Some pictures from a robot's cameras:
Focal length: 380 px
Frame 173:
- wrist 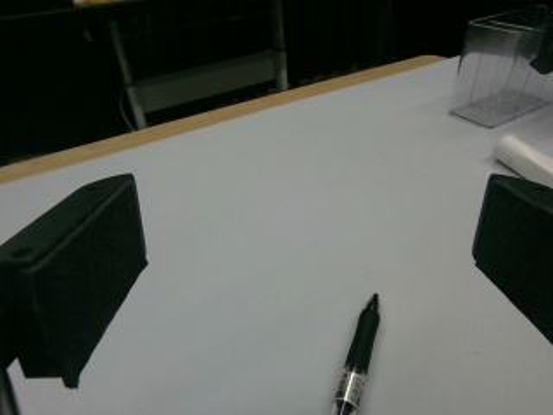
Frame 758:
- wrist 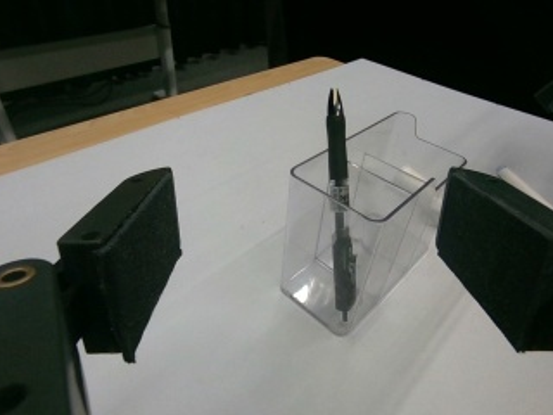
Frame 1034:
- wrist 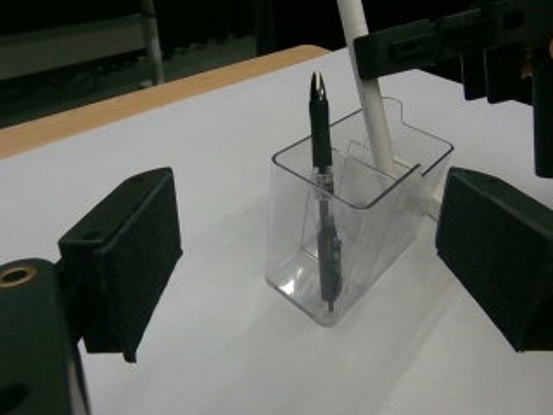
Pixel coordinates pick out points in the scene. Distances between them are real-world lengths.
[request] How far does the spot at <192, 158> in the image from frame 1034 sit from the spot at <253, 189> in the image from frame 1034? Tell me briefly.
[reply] About 7.8 cm, straight-line.
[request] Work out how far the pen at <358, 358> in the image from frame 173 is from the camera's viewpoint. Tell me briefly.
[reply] 19.0 cm, roughly.
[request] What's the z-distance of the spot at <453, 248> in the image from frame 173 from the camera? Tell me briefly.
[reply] 26.5 cm.
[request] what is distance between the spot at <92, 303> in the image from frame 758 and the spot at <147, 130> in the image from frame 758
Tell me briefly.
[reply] That's roughly 40.7 cm.
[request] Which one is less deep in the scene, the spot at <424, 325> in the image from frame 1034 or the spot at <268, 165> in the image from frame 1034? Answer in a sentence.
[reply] The spot at <424, 325> in the image from frame 1034 is nearer.
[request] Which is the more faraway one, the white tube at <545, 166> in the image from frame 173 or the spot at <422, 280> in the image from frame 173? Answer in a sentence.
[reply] The white tube at <545, 166> in the image from frame 173 lies farther out.
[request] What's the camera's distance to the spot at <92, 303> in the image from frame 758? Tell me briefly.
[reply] 7.4 cm from the camera.
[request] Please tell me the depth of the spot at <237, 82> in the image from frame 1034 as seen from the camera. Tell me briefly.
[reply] Its depth is about 57.1 cm.
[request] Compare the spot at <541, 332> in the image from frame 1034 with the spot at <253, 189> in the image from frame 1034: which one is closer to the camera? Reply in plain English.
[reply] The spot at <541, 332> in the image from frame 1034, I think.
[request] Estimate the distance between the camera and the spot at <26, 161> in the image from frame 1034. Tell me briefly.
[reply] Maybe 36.1 cm.
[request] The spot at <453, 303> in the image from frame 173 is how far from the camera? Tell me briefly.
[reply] That's 22.6 cm.
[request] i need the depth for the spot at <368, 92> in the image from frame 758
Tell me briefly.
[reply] I'd estimate 57.4 cm.
